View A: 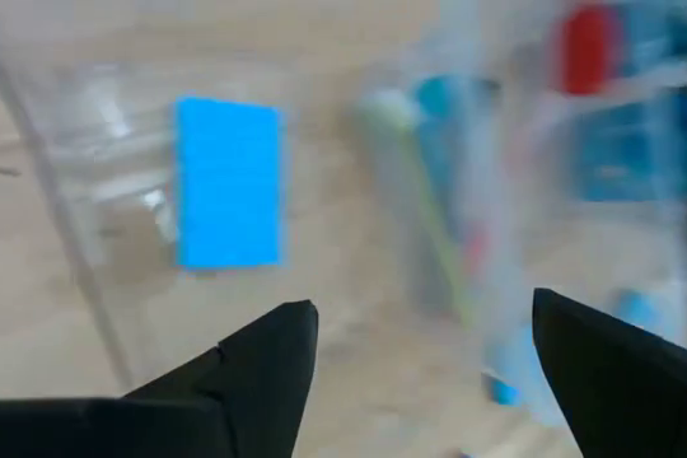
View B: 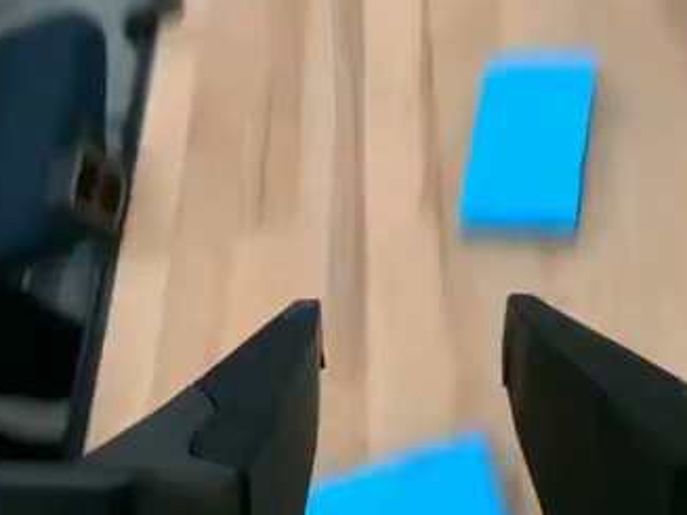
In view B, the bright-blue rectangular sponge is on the right.
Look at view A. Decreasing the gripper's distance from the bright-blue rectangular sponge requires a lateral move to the left.
